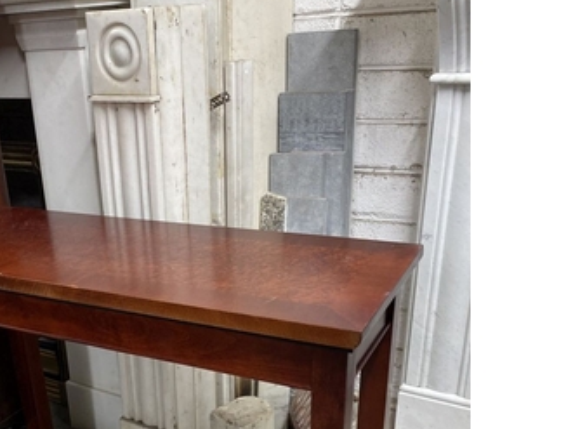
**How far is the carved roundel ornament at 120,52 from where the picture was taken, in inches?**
The camera is 82.0in from the carved roundel ornament at 120,52.

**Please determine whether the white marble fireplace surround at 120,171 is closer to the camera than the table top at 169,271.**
No.

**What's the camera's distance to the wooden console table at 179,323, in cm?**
169.0cm.

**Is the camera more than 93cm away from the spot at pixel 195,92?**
Yes.

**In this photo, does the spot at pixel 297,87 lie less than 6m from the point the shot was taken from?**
Yes.

